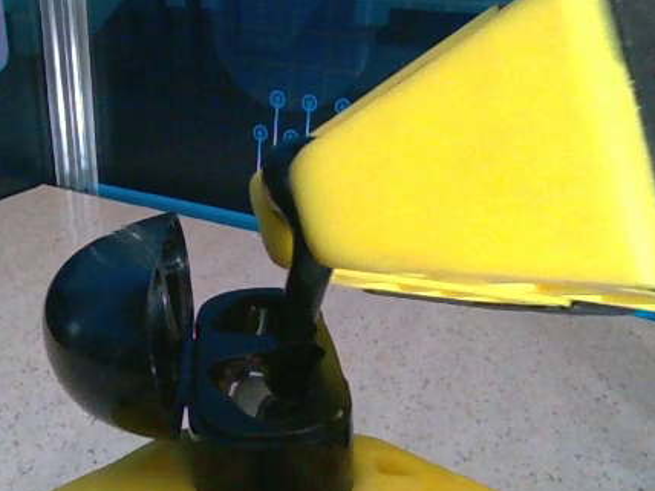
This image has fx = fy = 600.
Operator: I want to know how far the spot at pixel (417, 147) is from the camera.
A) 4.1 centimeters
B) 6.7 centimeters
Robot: B
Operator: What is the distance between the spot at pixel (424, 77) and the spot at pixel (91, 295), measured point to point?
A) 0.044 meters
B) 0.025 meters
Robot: A
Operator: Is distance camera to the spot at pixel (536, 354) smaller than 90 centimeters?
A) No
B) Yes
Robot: B
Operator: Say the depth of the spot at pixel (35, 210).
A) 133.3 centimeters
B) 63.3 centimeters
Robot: B
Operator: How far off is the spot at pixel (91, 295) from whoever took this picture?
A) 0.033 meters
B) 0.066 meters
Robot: B
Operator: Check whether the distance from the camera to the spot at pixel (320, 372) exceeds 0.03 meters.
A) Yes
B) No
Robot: A
